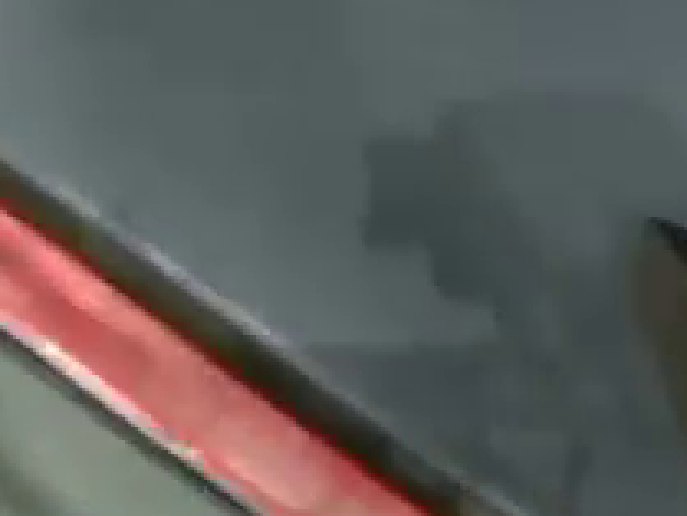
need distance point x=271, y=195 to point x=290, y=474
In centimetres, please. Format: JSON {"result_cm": 6.5}
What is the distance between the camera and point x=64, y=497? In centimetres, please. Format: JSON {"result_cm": 116.7}
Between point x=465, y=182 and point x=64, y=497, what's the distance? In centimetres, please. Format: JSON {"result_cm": 101.3}
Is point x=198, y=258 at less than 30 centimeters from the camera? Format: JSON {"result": true}
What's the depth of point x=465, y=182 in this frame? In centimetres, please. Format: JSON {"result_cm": 25.7}
